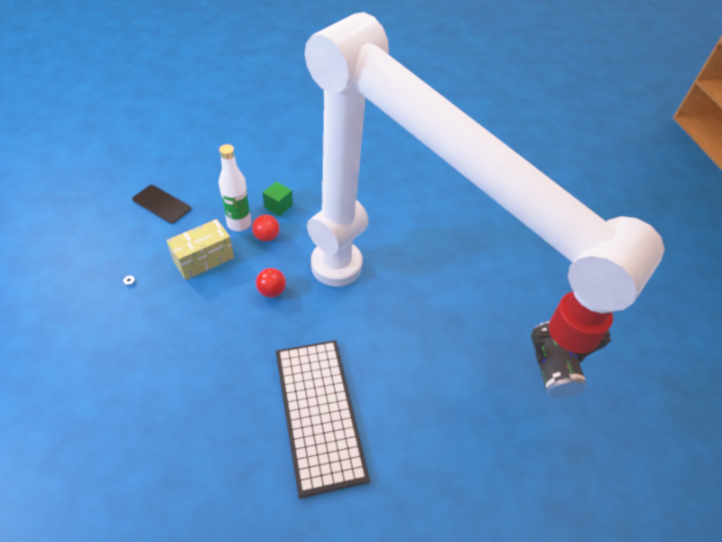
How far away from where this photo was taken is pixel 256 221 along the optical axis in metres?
1.285

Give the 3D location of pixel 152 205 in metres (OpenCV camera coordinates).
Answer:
(-0.533, -0.167, 1.365)

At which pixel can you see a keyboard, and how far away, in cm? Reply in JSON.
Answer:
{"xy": [320, 420], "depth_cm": 102.3}

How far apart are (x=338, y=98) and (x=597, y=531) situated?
0.868 m

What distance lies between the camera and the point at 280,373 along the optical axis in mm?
1081

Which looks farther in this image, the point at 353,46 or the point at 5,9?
the point at 5,9

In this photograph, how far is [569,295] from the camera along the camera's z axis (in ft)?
2.793

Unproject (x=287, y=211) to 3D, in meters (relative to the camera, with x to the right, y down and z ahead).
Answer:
(-0.191, -0.153, 1.389)

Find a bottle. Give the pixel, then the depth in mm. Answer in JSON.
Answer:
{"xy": [234, 191], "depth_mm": 1236}

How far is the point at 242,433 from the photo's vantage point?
3.325 ft

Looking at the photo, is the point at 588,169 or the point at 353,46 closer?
the point at 353,46

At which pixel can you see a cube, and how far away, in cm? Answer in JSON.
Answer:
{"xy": [277, 199], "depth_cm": 134.0}

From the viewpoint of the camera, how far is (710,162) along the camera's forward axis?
63.74 inches

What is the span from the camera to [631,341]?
1194mm

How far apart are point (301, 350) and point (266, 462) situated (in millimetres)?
231

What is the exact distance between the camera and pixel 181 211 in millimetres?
1357

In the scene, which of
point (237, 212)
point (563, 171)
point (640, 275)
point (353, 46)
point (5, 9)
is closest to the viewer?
point (640, 275)

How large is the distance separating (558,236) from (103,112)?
4.682 feet

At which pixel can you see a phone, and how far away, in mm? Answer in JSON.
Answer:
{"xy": [161, 203], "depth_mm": 1371}

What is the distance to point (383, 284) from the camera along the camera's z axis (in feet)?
4.123

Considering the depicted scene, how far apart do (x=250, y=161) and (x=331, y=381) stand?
2.396 feet
